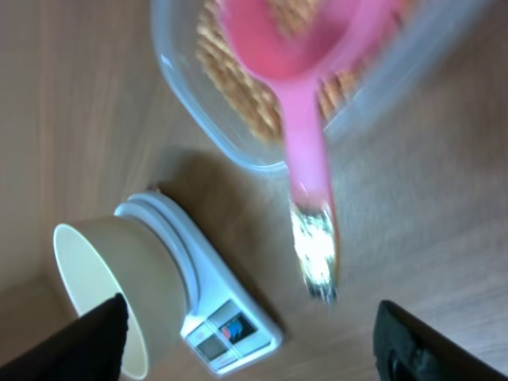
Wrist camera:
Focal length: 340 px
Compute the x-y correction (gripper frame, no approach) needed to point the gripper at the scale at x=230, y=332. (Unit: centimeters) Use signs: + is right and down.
[-2.3, 20.5]
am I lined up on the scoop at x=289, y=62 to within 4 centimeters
No.
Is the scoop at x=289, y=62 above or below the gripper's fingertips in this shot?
Above.
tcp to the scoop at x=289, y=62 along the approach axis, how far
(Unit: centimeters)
8.0
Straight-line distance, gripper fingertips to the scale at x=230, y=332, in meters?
0.277
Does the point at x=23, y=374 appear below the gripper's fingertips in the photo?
Yes.
